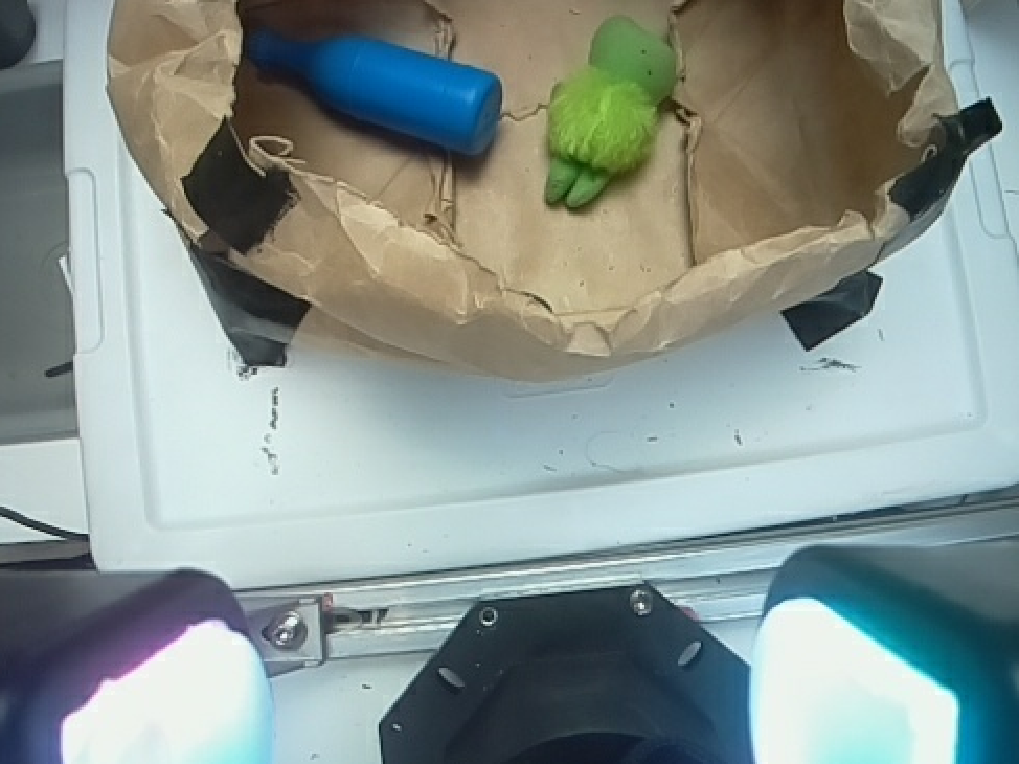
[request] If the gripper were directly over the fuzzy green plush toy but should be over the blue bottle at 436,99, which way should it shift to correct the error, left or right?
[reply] left
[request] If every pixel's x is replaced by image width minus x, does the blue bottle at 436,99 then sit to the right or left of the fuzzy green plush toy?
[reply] right
